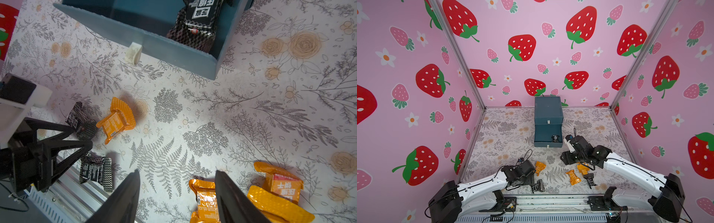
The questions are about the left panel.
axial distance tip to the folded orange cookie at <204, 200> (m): 0.054
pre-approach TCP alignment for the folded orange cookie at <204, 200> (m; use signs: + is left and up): -0.044, -0.119
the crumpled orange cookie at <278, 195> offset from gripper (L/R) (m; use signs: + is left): -0.137
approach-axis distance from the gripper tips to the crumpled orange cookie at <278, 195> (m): 0.041
